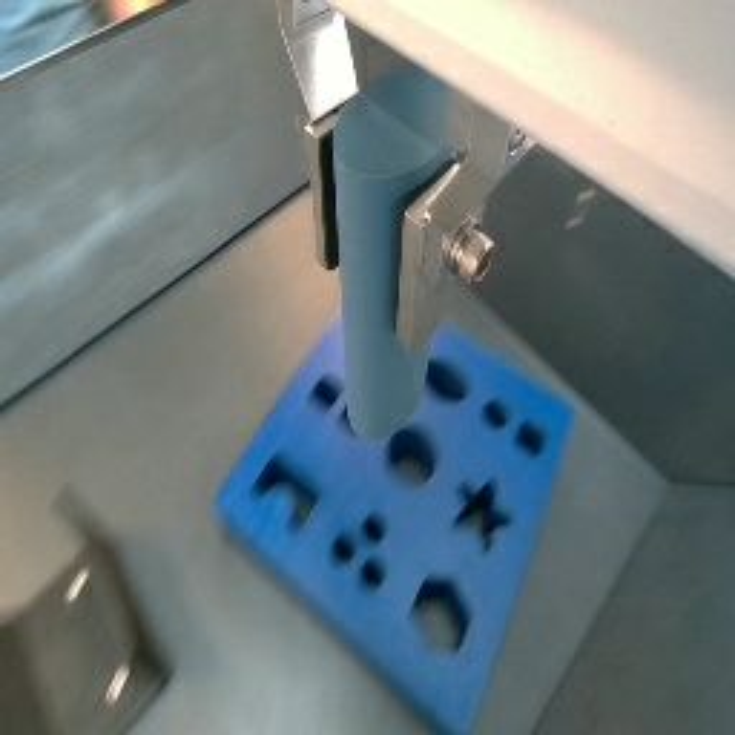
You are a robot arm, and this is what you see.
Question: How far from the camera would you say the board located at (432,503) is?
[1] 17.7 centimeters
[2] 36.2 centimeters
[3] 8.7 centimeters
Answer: 2

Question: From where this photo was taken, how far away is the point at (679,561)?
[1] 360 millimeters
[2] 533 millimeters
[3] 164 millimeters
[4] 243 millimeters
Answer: 1

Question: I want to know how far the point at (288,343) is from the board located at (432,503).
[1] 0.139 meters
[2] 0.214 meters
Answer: 2

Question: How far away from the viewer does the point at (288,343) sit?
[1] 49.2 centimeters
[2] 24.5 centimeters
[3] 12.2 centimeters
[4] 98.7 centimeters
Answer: 1

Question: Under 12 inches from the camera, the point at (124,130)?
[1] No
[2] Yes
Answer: 1

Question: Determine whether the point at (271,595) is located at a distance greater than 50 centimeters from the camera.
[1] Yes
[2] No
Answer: 2

